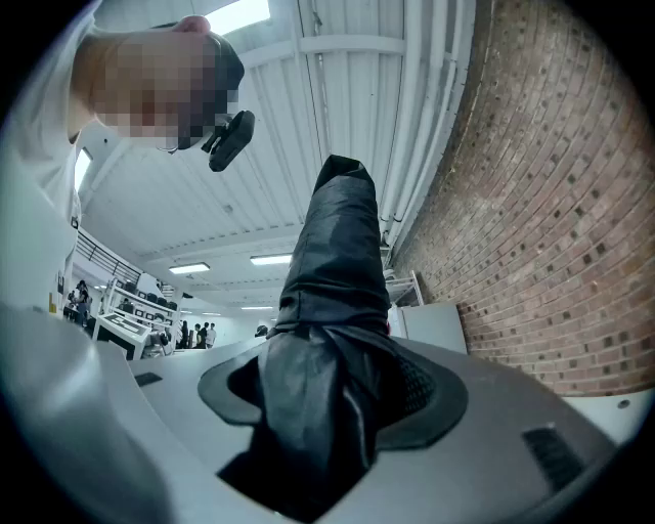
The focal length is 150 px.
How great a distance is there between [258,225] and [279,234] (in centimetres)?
37.8

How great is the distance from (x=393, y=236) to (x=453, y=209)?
894mm

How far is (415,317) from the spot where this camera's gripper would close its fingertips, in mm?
1165

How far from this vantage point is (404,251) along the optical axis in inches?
82.17

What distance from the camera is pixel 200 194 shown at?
5.048 feet

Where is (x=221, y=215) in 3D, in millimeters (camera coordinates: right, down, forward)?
(-1536, -656, 1886)

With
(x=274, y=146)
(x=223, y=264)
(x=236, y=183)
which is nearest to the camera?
(x=274, y=146)

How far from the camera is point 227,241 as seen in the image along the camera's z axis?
2.178 metres

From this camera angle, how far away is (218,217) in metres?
1.907

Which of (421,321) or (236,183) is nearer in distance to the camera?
(421,321)

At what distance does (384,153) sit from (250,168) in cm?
140.8

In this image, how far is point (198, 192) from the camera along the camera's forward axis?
1.503m

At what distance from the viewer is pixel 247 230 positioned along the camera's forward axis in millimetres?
2207

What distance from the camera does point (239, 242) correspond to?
2.140 metres

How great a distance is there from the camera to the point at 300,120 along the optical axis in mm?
1049

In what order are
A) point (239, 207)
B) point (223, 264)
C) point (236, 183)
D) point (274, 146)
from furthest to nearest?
point (223, 264) > point (239, 207) > point (236, 183) > point (274, 146)

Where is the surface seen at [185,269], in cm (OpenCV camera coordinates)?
(-275.9, 15.7, 232.5)

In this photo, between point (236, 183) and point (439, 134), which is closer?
point (439, 134)

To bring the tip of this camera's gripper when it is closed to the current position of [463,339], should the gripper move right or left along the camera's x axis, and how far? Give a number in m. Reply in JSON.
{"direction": "right", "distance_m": 1.039}

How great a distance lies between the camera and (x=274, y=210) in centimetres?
192.2

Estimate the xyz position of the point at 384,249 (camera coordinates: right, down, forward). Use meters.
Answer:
(0.806, -0.181, 2.194)

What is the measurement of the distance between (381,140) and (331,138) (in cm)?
48.4

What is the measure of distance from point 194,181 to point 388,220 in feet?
7.656

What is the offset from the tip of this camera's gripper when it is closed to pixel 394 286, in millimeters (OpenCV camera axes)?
(777, 239, 1631)

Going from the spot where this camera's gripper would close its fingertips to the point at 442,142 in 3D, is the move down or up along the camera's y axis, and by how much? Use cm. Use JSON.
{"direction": "up", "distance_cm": 102.1}

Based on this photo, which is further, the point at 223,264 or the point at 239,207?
the point at 223,264

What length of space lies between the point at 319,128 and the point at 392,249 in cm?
196.8
